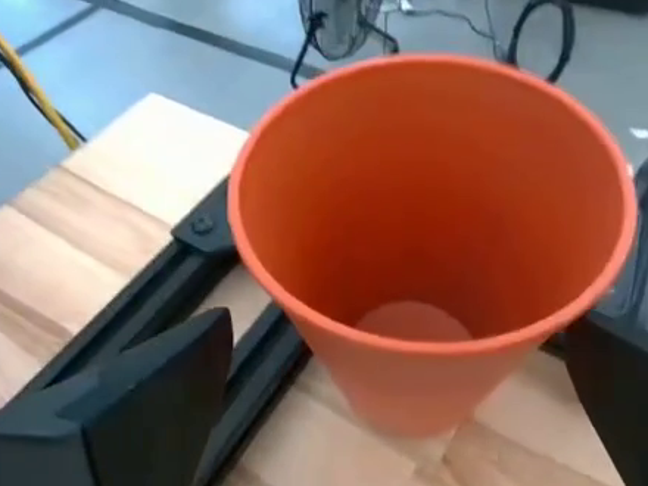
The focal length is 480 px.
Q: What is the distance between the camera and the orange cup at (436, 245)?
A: 14.5 centimetres
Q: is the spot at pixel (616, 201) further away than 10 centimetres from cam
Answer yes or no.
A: no
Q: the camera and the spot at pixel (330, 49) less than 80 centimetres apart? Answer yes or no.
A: no
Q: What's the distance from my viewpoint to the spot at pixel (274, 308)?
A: 18.3 centimetres
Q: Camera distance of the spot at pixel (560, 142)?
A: 9.5 centimetres
